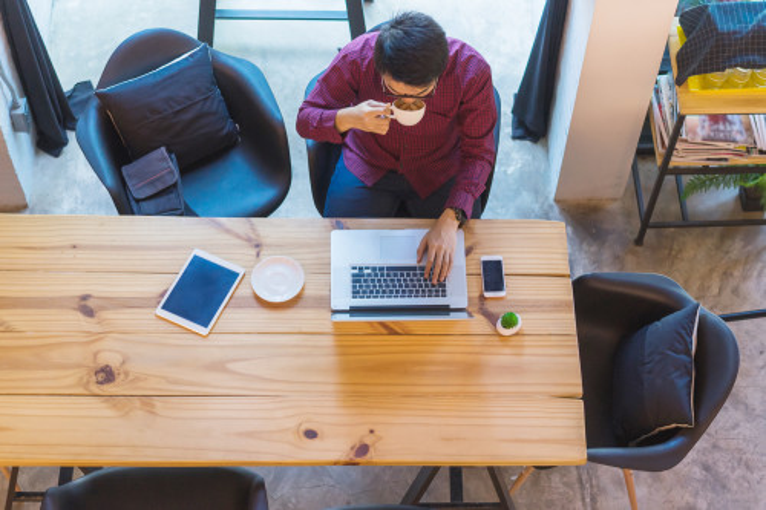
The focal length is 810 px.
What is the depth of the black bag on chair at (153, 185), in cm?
276.6
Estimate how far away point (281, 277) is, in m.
2.273
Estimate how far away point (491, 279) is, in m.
2.277
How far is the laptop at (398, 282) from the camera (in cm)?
225.4
